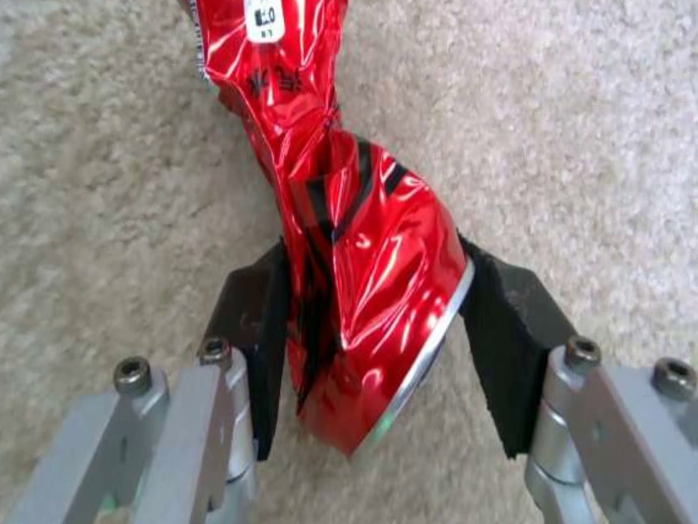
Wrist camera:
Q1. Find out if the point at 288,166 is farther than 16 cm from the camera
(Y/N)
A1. N.

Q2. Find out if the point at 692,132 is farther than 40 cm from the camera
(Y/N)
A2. N.

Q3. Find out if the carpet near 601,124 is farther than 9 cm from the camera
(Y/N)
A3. Y.

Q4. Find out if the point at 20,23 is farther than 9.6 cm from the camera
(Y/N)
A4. Y.

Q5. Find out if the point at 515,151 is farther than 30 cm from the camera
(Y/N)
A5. N.

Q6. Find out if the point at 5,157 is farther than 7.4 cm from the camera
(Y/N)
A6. Y.

